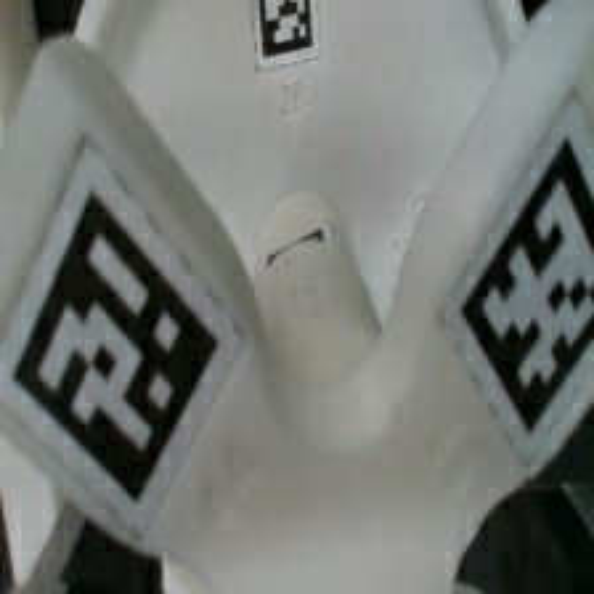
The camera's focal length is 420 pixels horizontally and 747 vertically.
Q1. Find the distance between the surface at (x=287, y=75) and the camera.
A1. 17 cm

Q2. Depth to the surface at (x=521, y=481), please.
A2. 7 cm

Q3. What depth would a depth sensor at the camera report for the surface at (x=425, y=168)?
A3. 18 cm

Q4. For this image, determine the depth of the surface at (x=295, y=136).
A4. 17 cm

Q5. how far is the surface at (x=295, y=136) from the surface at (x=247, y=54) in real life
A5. 3 cm

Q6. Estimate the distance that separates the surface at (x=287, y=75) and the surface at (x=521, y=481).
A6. 13 cm

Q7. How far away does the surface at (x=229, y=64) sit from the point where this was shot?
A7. 17 cm

